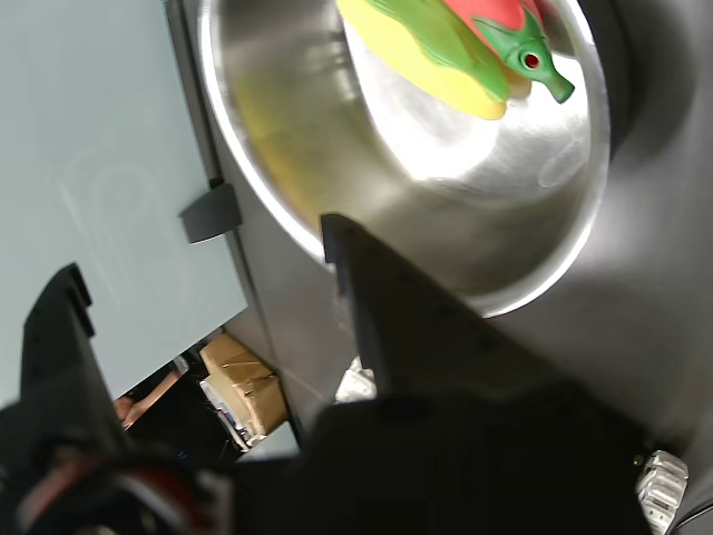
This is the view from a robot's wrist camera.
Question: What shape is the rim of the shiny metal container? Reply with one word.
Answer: Round

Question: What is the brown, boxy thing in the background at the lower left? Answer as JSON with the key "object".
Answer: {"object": "cardboard box"}

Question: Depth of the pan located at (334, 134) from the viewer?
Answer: 0.291 m

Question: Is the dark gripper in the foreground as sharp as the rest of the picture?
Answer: No, the nearest parts of the gripper are blurry and out of focus.

